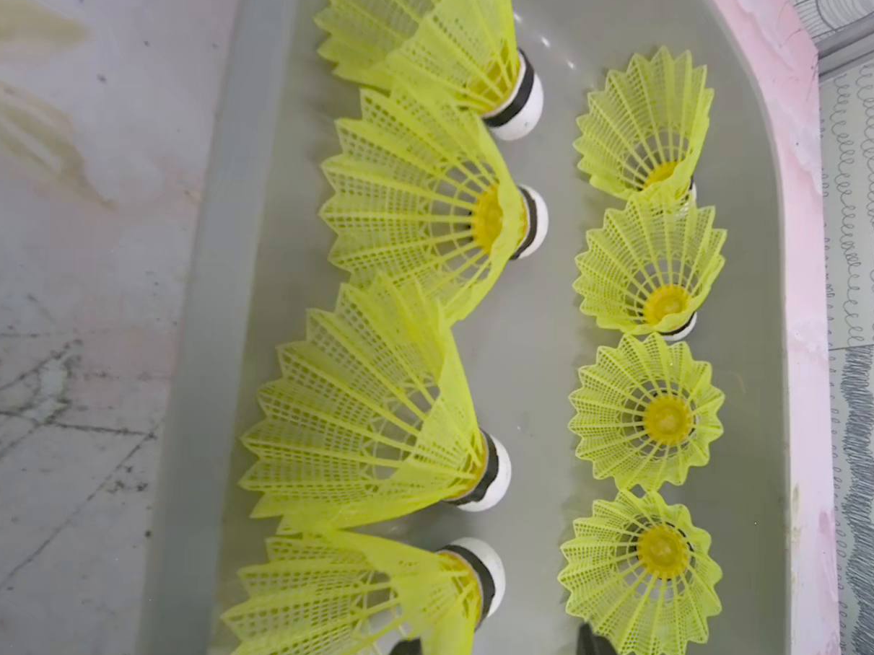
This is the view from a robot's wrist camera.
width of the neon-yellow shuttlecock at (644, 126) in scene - 59 mm.
